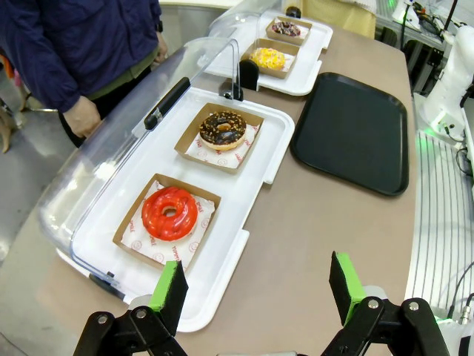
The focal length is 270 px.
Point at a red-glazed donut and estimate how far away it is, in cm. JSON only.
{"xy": [165, 228], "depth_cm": 39.9}
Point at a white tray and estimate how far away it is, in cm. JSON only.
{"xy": [211, 268], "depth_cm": 39.6}
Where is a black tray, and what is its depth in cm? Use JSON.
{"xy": [349, 136], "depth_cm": 55.6}
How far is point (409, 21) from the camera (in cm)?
120.6
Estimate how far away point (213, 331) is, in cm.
35.1
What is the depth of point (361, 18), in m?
1.12
